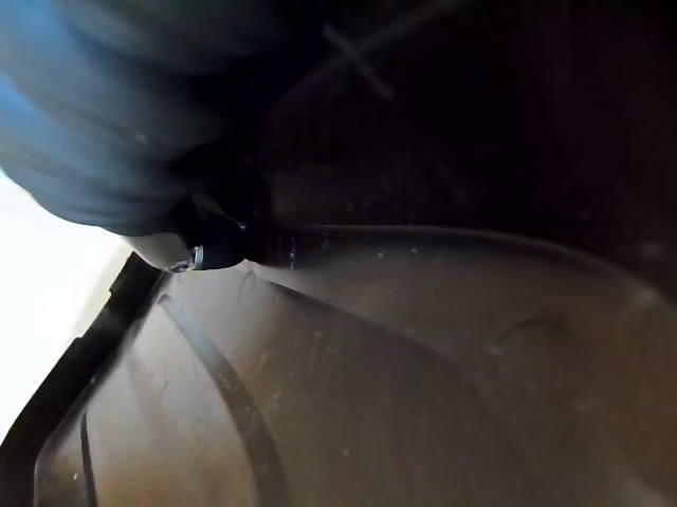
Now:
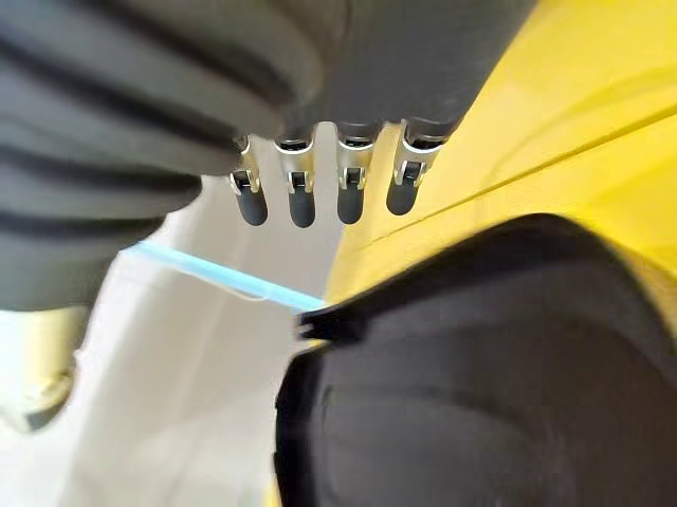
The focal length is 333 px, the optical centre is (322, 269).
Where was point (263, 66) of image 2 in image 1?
on the gripper
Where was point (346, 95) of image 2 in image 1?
moved
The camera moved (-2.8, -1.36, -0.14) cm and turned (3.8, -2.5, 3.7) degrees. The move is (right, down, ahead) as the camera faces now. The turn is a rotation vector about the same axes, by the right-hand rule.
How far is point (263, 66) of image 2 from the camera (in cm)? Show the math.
Same point in image 1: it moves with the camera, so can't triangulate
Depth ~ 5.3 cm
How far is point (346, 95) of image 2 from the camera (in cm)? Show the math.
Same point in image 1: it moved, so can't triangulate
Depth ~ 7.0 cm
